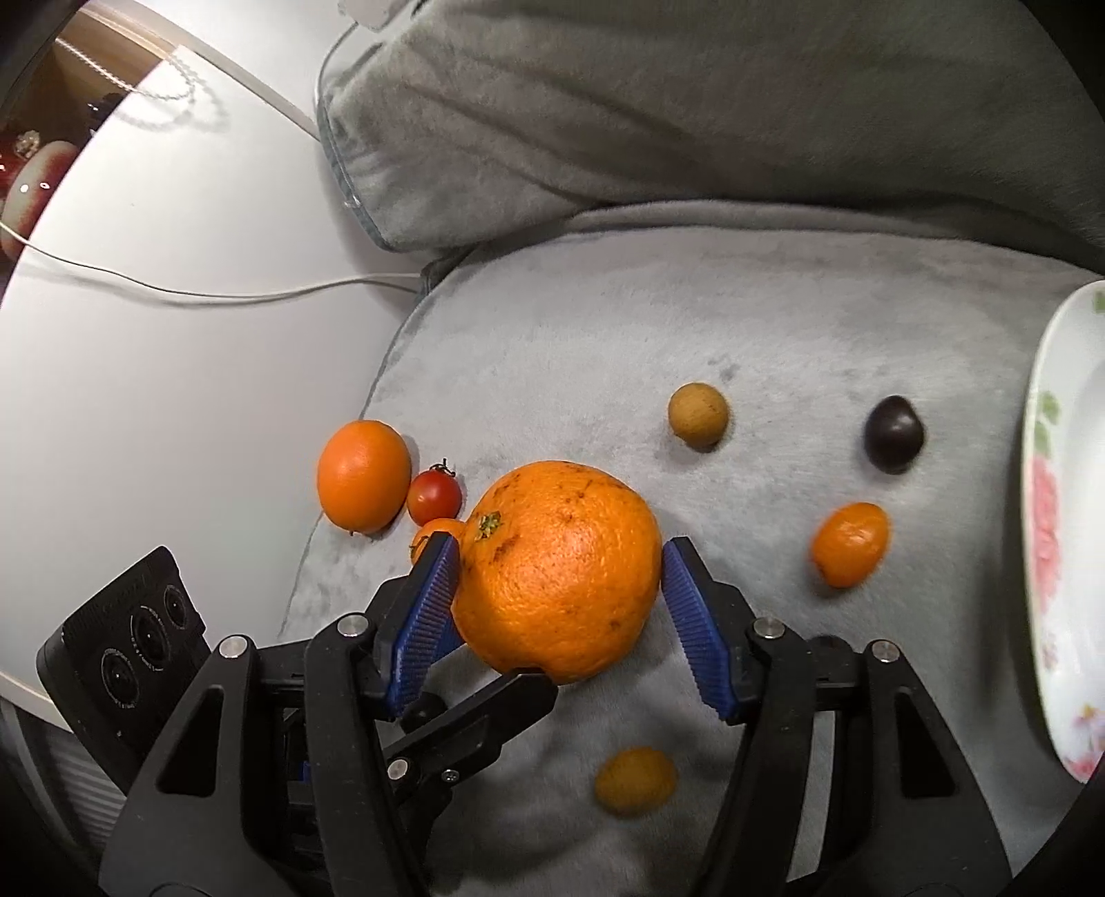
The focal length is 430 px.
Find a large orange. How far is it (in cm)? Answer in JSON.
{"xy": [560, 570], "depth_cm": 10.3}
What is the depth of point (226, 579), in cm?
28.1
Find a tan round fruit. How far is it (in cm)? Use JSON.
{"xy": [698, 413], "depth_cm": 14.9}
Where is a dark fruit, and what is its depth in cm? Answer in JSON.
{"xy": [893, 434], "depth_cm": 10.5}
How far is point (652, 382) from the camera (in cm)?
19.1
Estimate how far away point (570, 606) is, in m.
0.101
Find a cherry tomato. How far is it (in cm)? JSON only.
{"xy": [434, 496], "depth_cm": 22.1}
